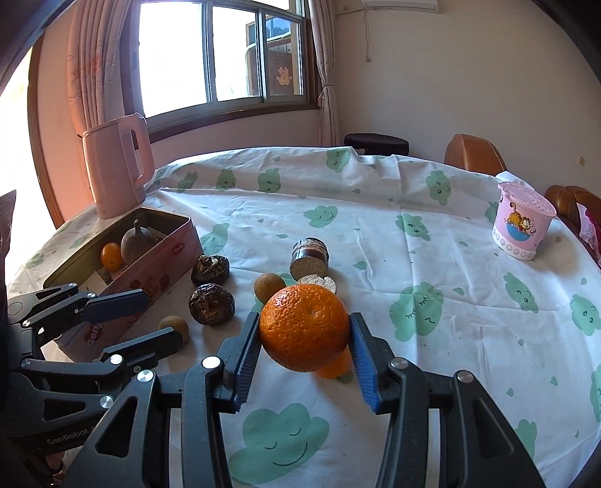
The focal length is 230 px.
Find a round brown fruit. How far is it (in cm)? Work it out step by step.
Pixel: (268, 283)
Opposite edges: (256, 295), (279, 276)
Size in the image = sqrt((279 - 256)^2 + (295 - 276)^2) = 30 px
Real size ≈ 2.5 cm
Distance = focal length * real size / size in the image = 230 * 2.5 / 30 = 19.2 cm
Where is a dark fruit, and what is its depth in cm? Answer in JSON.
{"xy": [211, 305], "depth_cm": 15.6}
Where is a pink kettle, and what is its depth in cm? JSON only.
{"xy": [117, 182], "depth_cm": 35.6}
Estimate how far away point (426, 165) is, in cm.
33.2
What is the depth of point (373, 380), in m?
0.070
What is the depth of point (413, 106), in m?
1.713
